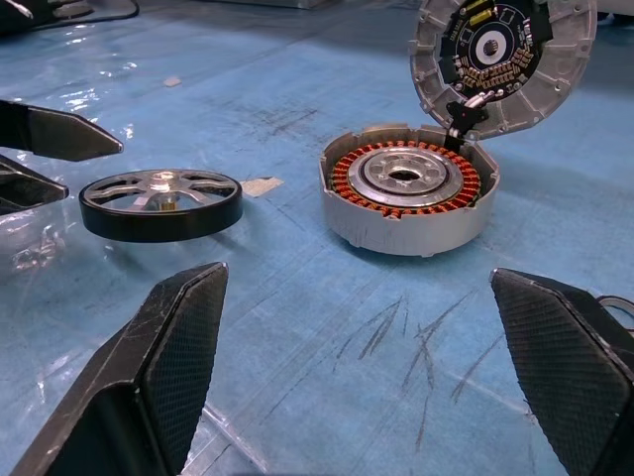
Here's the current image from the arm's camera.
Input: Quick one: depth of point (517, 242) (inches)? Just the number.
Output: 7.8
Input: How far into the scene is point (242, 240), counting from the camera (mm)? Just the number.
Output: 216
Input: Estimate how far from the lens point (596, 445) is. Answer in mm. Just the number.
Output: 64
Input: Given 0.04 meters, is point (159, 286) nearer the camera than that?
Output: no
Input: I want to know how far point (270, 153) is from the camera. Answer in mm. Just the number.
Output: 292
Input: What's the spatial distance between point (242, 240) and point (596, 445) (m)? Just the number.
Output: 0.177
